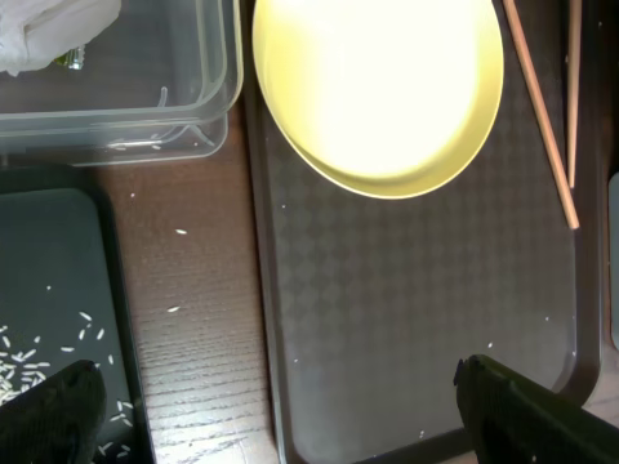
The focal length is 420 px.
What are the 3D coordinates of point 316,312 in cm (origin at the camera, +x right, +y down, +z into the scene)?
(0.4, 5.5, 28.5)

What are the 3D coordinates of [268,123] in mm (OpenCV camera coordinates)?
(-26, -69, 264)

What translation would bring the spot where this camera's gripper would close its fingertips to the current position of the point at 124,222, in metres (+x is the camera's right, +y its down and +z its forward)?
(-0.099, -0.040, 0.139)

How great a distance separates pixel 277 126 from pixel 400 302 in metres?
0.15

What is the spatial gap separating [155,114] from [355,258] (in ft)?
0.60

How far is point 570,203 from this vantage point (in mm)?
371

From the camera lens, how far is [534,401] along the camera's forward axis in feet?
0.24

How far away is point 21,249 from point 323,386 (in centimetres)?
20.6

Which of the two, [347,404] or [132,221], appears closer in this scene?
[132,221]

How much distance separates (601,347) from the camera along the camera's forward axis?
39.1 centimetres

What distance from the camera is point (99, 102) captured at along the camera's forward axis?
0.22 m

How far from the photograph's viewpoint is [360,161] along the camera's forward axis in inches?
11.40

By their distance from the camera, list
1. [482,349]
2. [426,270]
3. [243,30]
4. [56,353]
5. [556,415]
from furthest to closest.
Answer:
1. [482,349]
2. [426,270]
3. [243,30]
4. [56,353]
5. [556,415]

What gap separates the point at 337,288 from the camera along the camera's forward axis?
29.1cm

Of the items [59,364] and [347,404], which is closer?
[59,364]

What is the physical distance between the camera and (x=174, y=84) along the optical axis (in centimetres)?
23.8

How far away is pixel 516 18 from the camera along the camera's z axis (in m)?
0.34

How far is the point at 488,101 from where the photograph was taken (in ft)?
1.01

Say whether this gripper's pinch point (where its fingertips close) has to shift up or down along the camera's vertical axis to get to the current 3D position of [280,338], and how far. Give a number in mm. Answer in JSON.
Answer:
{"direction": "down", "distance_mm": 36}

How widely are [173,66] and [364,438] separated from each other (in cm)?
28.2

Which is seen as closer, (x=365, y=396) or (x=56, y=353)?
(x=56, y=353)

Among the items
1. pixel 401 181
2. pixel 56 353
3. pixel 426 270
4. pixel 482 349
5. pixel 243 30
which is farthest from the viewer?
pixel 482 349

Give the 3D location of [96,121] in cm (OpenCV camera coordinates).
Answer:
(-7.3, -3.8, 13.8)

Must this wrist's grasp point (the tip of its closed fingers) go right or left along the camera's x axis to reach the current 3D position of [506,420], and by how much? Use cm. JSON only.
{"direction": "right", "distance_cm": 4.5}

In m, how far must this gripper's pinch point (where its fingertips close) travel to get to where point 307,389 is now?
0.20

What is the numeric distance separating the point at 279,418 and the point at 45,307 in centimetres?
16.1

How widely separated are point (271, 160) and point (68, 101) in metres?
0.12
